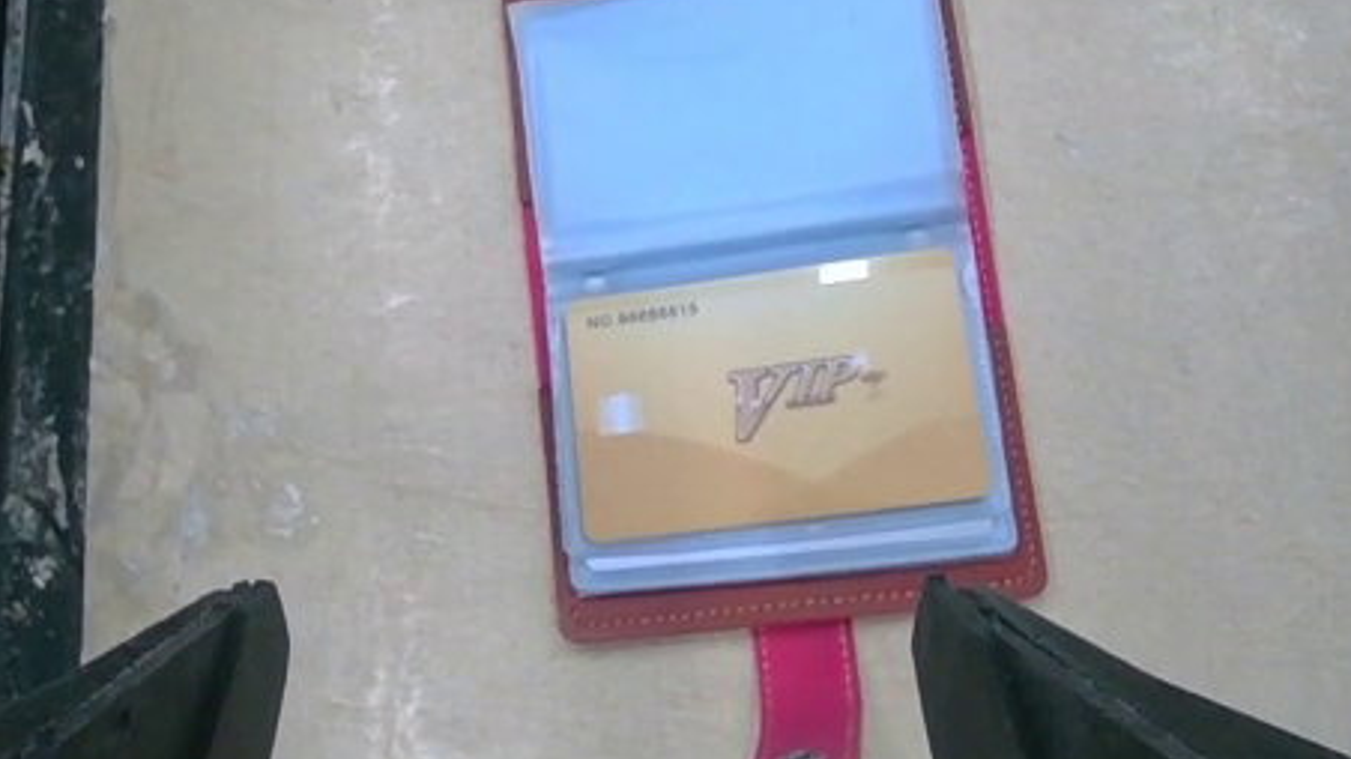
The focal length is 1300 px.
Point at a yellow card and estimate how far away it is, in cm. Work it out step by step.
Pixel: (775, 392)
Endpoints: (574, 419), (972, 372)
Size in the image = √((972 − 574)² + (419 − 372)²) = 401 px
True size ≈ 8.5 cm
Depth = focal length × true size / size in the image = 1300 × 8.5 / 401 = 27.6 cm
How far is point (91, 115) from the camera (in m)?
0.339
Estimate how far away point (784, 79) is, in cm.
29.3
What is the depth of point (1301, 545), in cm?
26.4
